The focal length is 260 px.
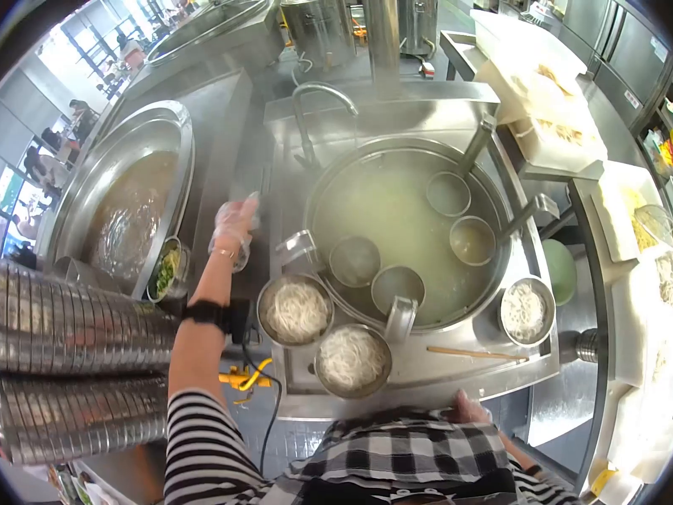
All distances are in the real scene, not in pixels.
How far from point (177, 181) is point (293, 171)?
330 mm

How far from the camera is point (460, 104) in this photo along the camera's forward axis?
2.067ft

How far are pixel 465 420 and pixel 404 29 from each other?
8.662ft

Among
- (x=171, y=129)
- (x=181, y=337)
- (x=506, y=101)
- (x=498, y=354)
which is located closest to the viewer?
(x=181, y=337)

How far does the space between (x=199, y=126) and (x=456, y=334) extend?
102.4 cm

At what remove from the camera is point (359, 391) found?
19.30 inches

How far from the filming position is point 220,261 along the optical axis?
1.249ft

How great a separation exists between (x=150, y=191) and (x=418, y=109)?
1.08 metres

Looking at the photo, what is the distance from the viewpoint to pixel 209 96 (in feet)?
2.70

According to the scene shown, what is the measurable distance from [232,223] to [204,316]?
0.17 m

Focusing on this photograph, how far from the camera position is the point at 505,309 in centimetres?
48.9

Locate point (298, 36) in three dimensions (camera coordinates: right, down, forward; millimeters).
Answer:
(-312, -1844, 1618)

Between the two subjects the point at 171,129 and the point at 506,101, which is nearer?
the point at 506,101

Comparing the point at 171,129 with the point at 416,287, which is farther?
the point at 171,129

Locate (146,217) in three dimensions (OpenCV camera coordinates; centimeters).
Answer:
(-77.9, -14.6, 84.7)

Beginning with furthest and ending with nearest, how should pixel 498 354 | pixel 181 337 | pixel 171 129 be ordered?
pixel 171 129, pixel 498 354, pixel 181 337

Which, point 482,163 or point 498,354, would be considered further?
point 482,163

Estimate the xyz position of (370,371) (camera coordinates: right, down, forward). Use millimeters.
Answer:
(71, 248, 496)

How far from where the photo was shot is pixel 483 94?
0.54 m

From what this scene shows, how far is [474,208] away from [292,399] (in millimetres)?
665

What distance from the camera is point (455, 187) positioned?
66.4 centimetres

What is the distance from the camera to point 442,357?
51.6 centimetres

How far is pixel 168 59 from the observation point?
4.116ft
